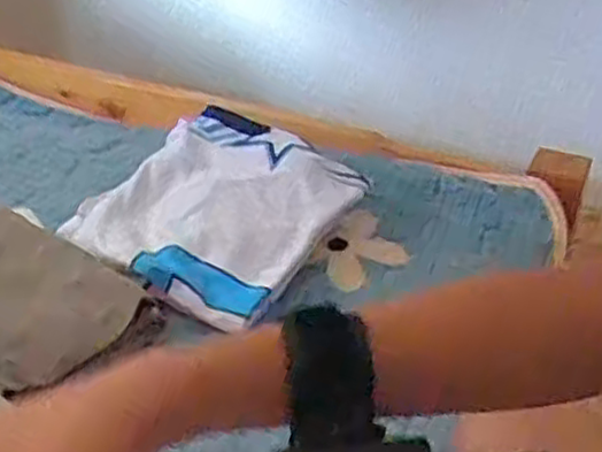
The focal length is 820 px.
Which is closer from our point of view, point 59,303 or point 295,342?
point 295,342

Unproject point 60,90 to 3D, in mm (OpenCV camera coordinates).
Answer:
(-370, -210, 1294)

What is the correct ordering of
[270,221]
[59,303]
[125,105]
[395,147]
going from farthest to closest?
[125,105]
[395,147]
[270,221]
[59,303]

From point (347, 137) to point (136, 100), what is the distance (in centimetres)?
34.0

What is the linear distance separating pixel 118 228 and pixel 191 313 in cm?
11.6

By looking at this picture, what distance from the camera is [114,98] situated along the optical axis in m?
1.268

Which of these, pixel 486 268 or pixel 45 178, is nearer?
pixel 486 268

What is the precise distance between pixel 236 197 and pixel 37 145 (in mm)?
390

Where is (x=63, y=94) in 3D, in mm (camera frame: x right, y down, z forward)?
(-365, -203, 1294)

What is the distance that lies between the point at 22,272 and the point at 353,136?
1.771 feet

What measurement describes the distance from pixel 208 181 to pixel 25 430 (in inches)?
21.33

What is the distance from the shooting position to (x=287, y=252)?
826mm

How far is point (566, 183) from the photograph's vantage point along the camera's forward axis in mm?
1112

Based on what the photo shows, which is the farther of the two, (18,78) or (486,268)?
(18,78)

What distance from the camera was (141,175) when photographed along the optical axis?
854 millimetres

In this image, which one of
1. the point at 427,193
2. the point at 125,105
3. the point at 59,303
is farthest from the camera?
the point at 125,105

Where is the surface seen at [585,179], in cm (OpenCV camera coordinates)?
(39.7, -6.4, 111.7)

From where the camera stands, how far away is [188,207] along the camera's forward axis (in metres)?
0.823

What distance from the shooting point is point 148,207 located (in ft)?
2.689

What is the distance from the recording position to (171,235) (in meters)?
0.791

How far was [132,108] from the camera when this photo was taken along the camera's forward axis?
49.69 inches

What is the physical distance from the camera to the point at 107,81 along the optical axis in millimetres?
1269
